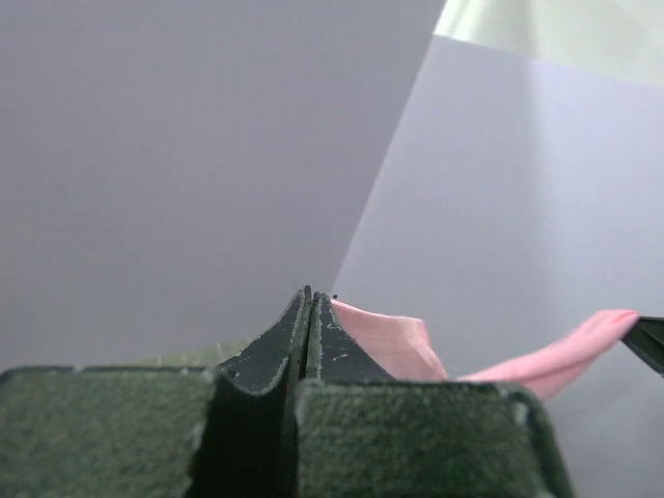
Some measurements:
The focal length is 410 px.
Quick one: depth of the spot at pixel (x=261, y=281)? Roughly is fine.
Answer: 103 centimetres
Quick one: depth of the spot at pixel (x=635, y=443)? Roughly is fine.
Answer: 71 centimetres
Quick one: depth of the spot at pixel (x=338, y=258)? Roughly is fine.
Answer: 119 centimetres
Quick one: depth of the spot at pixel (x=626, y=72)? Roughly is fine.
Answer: 74 centimetres
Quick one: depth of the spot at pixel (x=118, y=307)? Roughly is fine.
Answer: 81 centimetres
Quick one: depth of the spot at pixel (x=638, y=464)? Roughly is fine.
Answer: 71 centimetres
